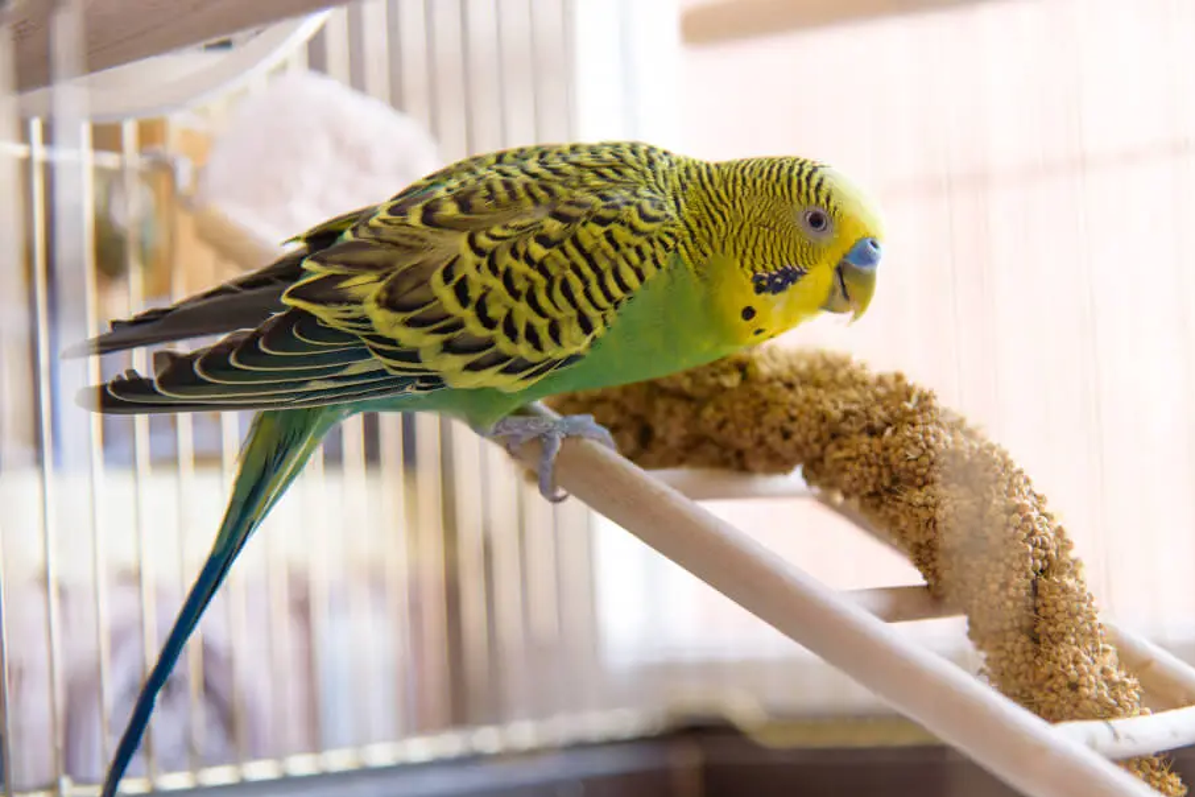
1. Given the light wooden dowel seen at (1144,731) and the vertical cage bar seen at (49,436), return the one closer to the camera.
the light wooden dowel
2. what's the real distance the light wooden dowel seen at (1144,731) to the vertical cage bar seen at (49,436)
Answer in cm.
28.4 cm
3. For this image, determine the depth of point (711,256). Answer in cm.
40.2 cm
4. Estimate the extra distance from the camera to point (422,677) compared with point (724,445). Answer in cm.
14.4 cm
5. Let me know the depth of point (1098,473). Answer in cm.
45.1 cm
